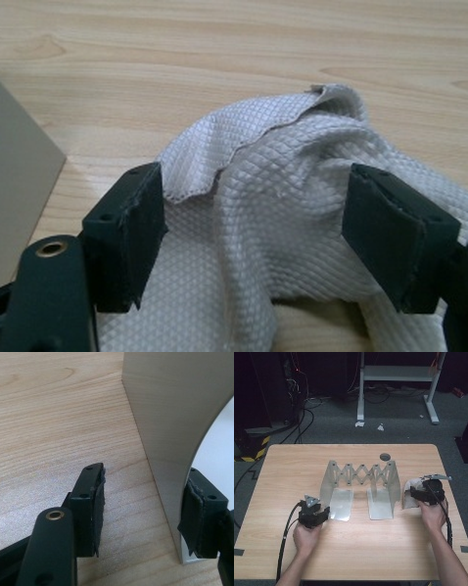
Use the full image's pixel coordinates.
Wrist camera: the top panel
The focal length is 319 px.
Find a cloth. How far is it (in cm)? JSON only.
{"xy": [271, 147], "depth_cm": 10.0}
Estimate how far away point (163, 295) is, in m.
0.136
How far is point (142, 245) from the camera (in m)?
0.078
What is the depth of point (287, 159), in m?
0.098
